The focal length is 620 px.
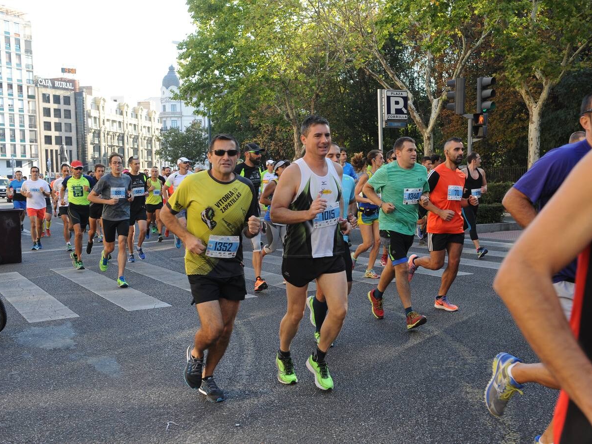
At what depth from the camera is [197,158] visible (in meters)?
64.6

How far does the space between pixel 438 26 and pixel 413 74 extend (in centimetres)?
1708

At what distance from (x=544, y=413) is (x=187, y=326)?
3851 millimetres

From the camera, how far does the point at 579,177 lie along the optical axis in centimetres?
106

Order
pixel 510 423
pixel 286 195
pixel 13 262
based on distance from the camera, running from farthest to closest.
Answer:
pixel 13 262 > pixel 286 195 > pixel 510 423

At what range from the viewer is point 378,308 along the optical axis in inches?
263

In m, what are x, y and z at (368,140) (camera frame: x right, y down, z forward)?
(4.31, -4.84, 37.28)

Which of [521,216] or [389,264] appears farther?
[389,264]

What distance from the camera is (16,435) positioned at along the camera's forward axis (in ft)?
12.4

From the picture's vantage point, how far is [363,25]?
23704 mm

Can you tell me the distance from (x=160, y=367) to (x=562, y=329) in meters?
4.47

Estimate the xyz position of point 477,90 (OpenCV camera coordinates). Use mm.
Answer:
(3863, -2812, 13322)

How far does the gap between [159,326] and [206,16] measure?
32812 millimetres

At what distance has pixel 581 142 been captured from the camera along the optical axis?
337 cm

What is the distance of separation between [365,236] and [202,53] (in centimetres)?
2703

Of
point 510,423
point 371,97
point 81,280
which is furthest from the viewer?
point 371,97

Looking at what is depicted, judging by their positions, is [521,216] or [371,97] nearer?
[521,216]

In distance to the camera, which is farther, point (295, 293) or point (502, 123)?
point (502, 123)

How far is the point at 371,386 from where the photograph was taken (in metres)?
4.50

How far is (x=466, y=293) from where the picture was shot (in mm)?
7983

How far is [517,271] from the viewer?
1106 millimetres

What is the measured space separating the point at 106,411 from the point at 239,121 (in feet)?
135

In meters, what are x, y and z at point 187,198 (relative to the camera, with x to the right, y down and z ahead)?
(-0.78, -0.17, 4.48)
